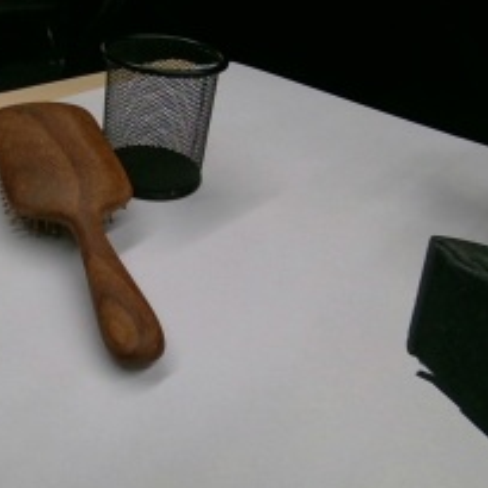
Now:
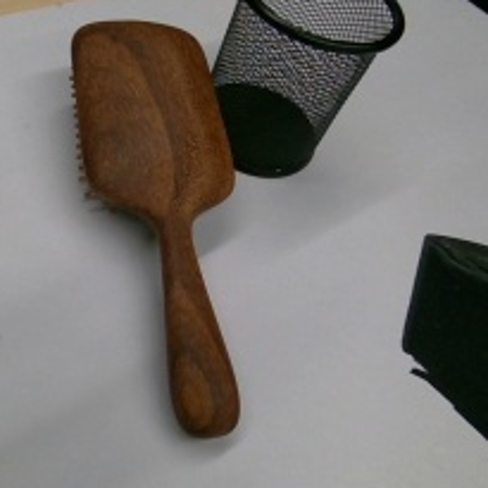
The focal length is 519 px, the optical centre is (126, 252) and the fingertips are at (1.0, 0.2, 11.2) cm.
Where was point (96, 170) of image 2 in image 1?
[15, 192]
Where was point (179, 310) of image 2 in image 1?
[98, 272]
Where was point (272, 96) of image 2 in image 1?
[159, 150]
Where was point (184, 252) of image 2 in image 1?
[95, 235]
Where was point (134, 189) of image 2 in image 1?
[47, 199]
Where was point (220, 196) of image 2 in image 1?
[121, 198]
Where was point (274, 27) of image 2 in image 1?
[135, 72]
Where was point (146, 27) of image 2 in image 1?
[43, 104]
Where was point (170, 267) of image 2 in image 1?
[86, 247]
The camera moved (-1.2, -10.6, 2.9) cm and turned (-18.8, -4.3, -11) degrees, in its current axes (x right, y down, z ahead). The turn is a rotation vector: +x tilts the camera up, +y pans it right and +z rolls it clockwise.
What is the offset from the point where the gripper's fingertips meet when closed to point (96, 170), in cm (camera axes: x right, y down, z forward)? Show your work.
Same point in image 1: (15, 192)
Lens distortion: small
Corrected for the turn = (15, 192) rotated by (18.8, 4.3, 11) degrees = (78, -10)
Disparity in y = -10 - 170 = -180 px
Pixels from centre = -10 - 252 = -262 px
Depth = (focal length · move down - pixels from centre · move ahead) / disparity = (519 · (-10.6) - (-262) · 2.9) / (-180) = (-5501.4 - (-759.8)) / (-180) = -4741.6 / (-180) = 26.3 cm
Right of the camera = (x - centre x) · depth / focal length = (96 - 126) · 26.3 / 519 = -1.5 cm
Down from the camera = (y - centre y) · depth / focal length = (170 - 252) · 26.3 / 519 = -4.2 cm
Offset = (right, down, depth) - fingertips = (-1.5, -4.2, 26.3) - (1.0, 0.2, 11.2) = (-2.5, -4.4, 15.1) cm
Would closing now pinch that exact spot? no
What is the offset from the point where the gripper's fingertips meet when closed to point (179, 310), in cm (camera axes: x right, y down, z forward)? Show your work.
Same point in image 1: (98, 272)
Lens distortion: small
Corrected for the turn = (98, 272) rotated by (18.8, 4.3, 11) degrees = (150, 96)
Disparity in y = 96 - 310 = -214 px
Pixels from centre = 96 - 252 = -156 px
Depth = (focal length · move down - pixels from centre · move ahead) / disparity = (519 · (-10.6) - (-156) · 2.9) / (-214) = (-5501.4 - (-452.4)) / (-214) = -5049 / (-214) = 23.6 cm
Right of the camera = (x - centre x) · depth / focal length = (179 - 126) · 23.6 / 519 = 2.4 cm
Down from the camera = (y - centre y) · depth / focal length = (310 - 252) · 23.6 / 519 = 2.6 cm
Offset = (right, down, depth) - fingertips = (2.4, 2.6, 23.6) - (1.0, 0.2, 11.2) = (1.4, 2.4, 12.4) cm
Would closing now pinch that exact spot? no
